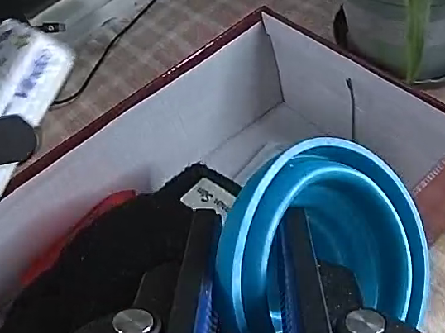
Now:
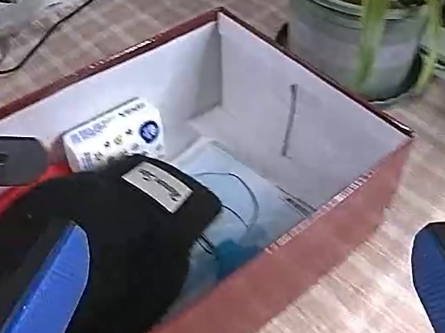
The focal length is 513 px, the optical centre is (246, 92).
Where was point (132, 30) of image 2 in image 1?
[188, 34]
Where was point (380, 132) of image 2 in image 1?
[442, 123]
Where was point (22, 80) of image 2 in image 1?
[85, 105]
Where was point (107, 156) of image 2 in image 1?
[172, 176]
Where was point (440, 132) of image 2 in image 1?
out of view
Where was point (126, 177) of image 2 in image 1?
[184, 199]
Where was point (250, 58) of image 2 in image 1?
[301, 55]
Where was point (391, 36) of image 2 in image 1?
out of view
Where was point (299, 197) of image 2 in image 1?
hidden
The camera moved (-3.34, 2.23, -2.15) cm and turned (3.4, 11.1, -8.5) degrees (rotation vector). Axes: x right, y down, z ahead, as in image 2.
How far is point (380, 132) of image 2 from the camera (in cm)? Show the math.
Same point in image 1: (442, 123)
Lens distortion: too large to triangulate
Estimated depth ≈ 32.4 cm
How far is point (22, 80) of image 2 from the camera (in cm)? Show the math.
Same point in image 1: (85, 105)
Lens distortion: too large to triangulate
Estimated depth ≈ 48.5 cm
